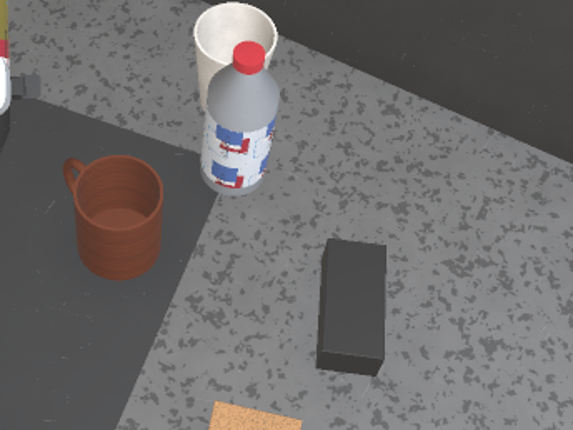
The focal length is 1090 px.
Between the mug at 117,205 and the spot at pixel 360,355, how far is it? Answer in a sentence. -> The 3D distance between the spot at pixel 360,355 and the mug at 117,205 comes to 29.0 centimetres.
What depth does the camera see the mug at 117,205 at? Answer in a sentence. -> The distance between the lens and the mug at 117,205 is 111.0 centimetres.
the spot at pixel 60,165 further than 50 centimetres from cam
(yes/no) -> Yes.
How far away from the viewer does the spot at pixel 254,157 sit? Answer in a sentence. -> From the viewpoint of this photo, the spot at pixel 254,157 is 109.0 centimetres away.
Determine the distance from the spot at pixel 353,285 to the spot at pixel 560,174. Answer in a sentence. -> Between the spot at pixel 353,285 and the spot at pixel 560,174, the distance is 29.7 centimetres.
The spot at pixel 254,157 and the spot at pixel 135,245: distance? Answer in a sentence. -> The Euclidean distance from the spot at pixel 254,157 to the spot at pixel 135,245 measures 15.4 centimetres.
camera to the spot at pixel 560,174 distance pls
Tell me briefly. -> The spot at pixel 560,174 sits 120.9 centimetres from the camera.
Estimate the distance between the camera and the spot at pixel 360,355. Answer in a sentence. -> The spot at pixel 360,355 has a depth from the camera of 102.2 centimetres.
